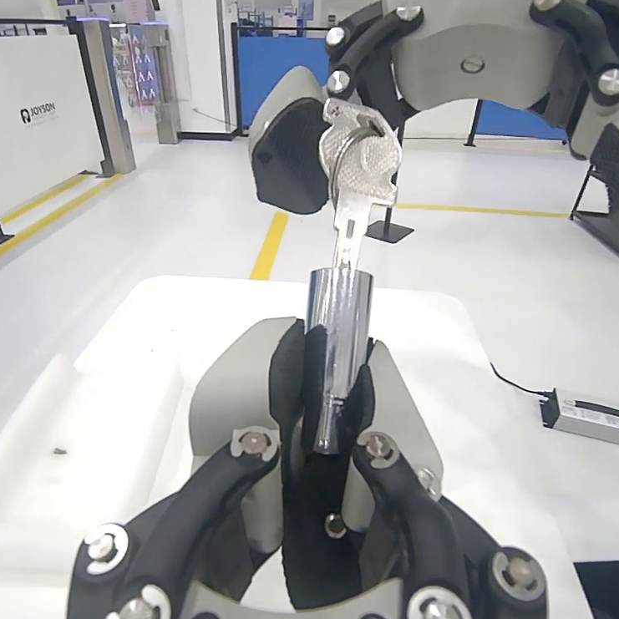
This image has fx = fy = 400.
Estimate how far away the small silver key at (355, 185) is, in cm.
12.5
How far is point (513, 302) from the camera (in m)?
1.951
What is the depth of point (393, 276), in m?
2.173
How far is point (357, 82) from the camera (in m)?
0.144
